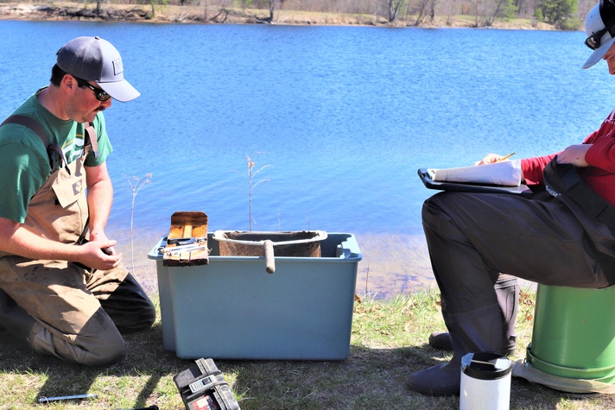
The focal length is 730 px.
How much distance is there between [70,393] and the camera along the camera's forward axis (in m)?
3.06

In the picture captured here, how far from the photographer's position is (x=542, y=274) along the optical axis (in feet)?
9.46

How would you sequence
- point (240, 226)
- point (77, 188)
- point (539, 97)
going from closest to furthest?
point (77, 188) < point (240, 226) < point (539, 97)

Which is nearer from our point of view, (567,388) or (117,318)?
(567,388)

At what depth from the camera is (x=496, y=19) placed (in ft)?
151

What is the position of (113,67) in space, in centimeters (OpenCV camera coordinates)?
(-82, -58, 319)

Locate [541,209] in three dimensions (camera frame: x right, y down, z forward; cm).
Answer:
(92, 2, 287)

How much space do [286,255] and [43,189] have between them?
3.63 ft

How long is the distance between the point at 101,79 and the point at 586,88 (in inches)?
603

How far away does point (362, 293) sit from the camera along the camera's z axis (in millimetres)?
5472

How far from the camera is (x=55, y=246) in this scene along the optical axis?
10.6 feet

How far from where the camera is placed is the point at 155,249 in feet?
10.7

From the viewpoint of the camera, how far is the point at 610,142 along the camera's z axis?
8.86 feet

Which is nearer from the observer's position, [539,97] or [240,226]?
[240,226]

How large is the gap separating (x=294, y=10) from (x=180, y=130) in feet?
110

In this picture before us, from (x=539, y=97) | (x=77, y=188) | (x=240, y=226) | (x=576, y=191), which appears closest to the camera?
(x=576, y=191)

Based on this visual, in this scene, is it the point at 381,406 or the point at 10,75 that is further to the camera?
the point at 10,75

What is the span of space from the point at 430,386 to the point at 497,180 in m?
0.90

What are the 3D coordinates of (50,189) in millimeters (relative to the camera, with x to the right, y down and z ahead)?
(-1136, -67, 3303)

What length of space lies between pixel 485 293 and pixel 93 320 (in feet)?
5.67

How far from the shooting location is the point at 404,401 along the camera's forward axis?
2.97 meters

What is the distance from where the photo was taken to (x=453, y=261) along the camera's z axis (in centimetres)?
297

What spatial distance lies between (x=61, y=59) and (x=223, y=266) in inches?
43.7
